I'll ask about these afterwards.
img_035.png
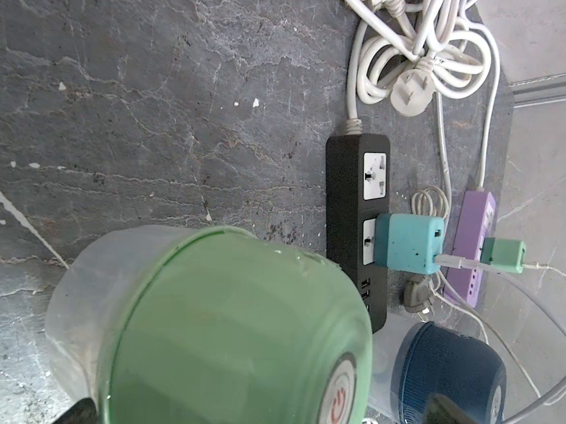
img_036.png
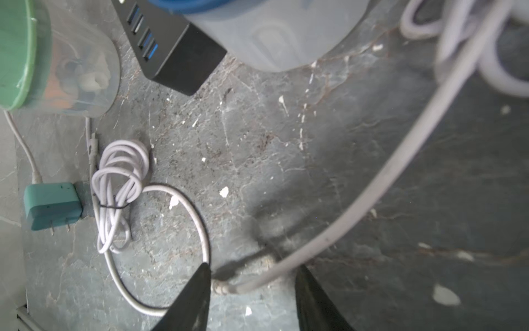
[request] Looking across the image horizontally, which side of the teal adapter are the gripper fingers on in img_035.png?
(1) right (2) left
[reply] 2
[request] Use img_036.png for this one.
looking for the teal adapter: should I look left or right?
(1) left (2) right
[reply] 1
